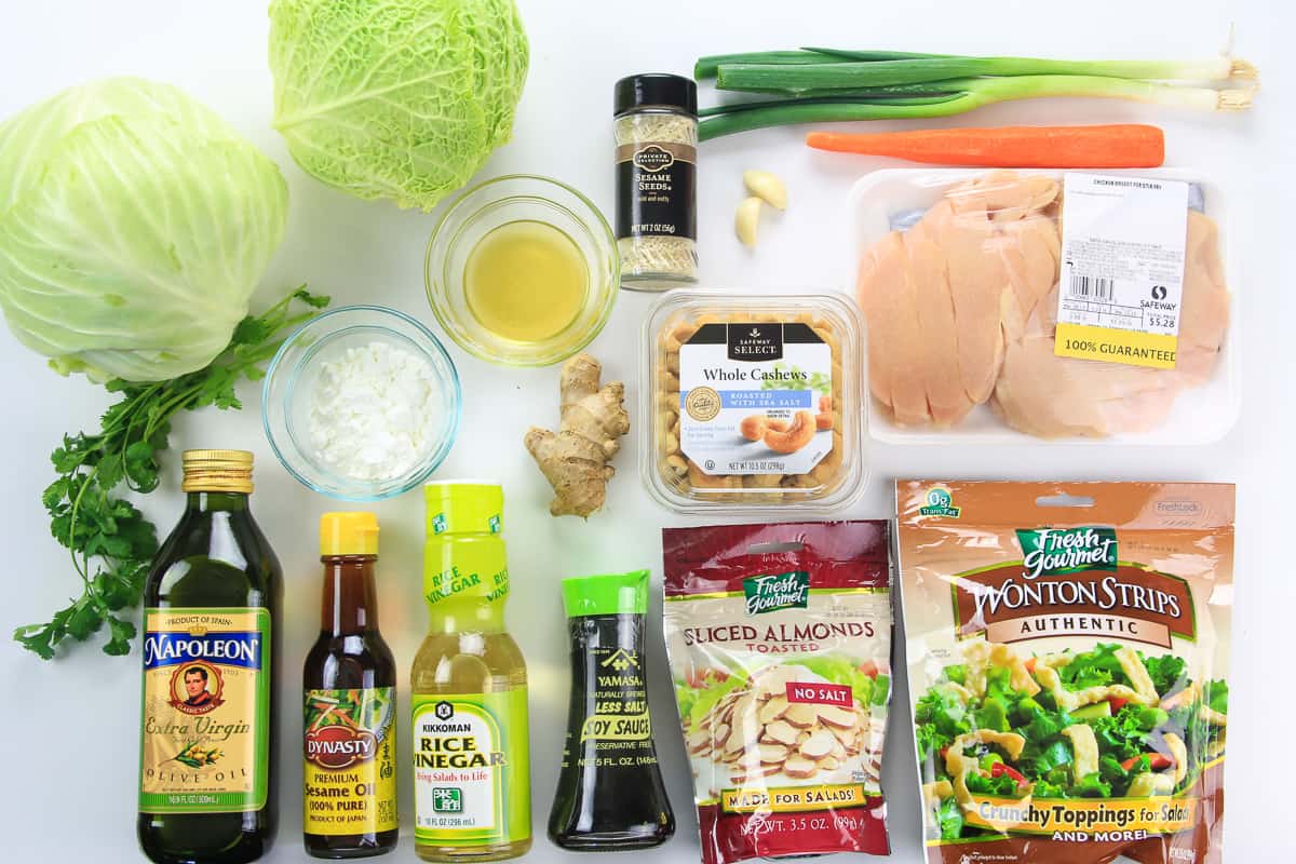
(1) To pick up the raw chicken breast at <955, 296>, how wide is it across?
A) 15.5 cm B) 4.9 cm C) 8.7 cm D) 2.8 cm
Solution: C
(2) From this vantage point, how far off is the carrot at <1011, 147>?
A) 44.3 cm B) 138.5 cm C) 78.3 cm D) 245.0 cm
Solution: C
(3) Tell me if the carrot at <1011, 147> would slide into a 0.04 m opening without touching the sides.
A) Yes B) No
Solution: A
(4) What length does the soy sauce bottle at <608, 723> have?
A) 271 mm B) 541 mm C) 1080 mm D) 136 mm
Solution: D
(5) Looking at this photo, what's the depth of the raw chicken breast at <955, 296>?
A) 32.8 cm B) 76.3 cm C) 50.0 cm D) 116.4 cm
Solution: B
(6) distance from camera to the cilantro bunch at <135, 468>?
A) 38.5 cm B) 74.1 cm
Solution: B
